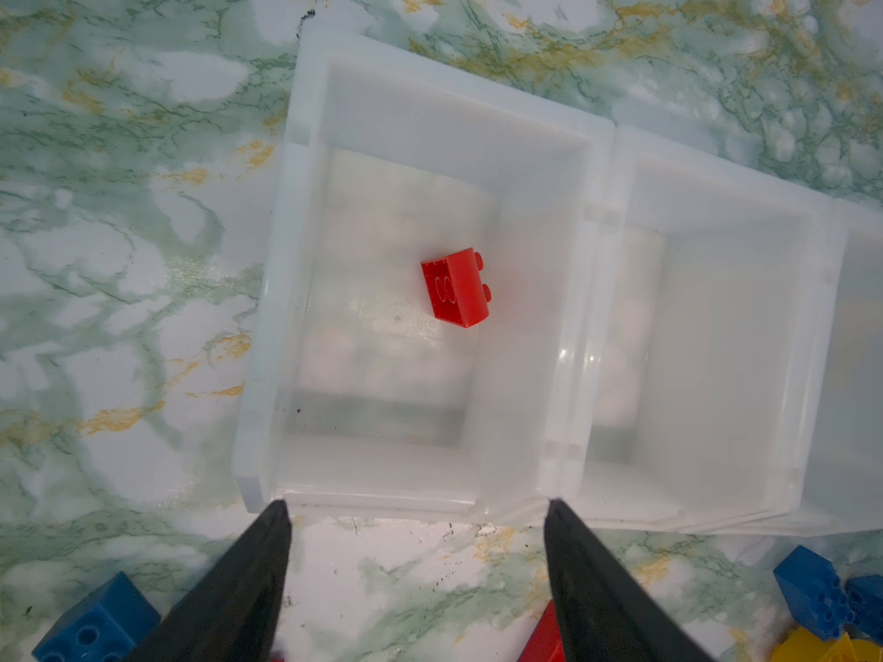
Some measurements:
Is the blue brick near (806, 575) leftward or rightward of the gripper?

right

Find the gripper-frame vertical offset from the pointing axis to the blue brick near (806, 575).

down 20.2 centimetres

